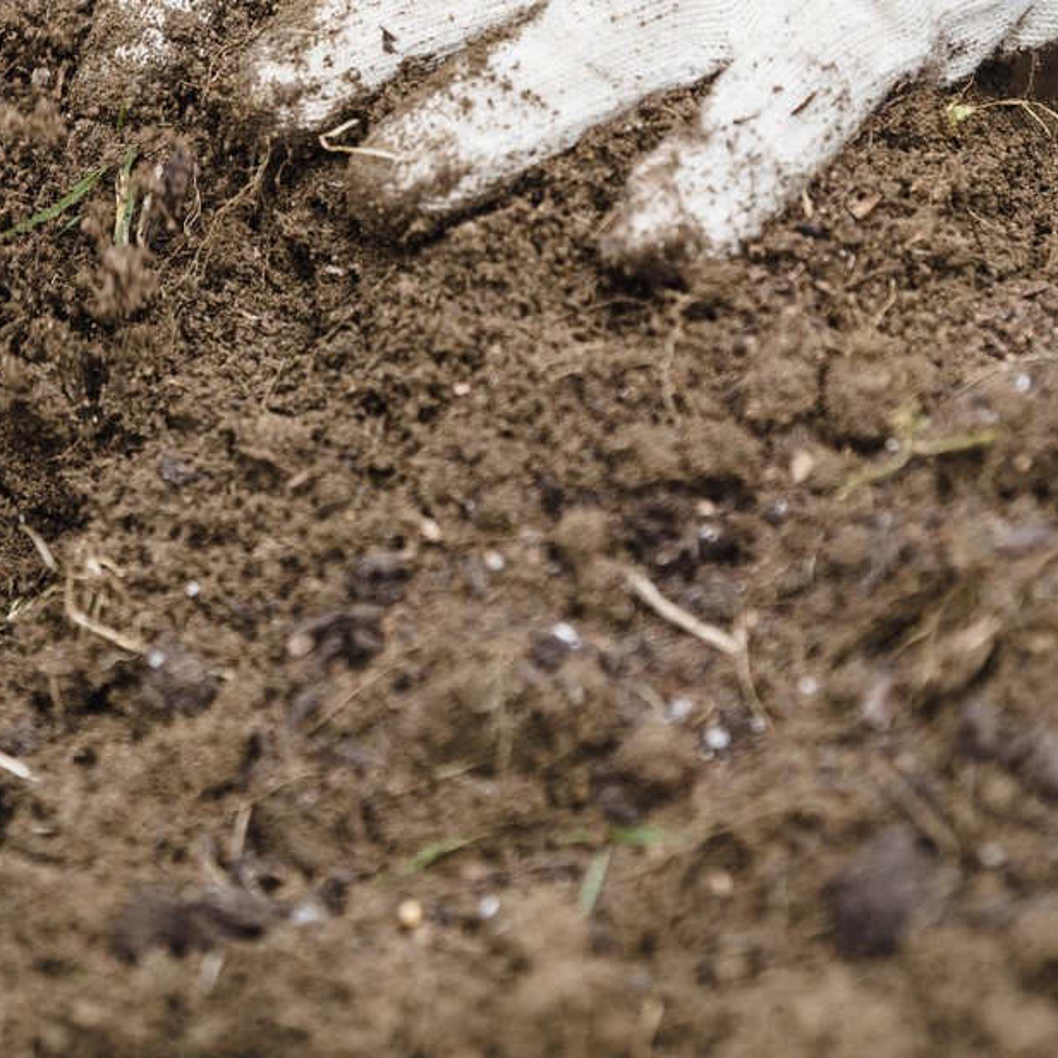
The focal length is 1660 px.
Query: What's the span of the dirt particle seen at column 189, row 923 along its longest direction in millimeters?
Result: approximately 18mm
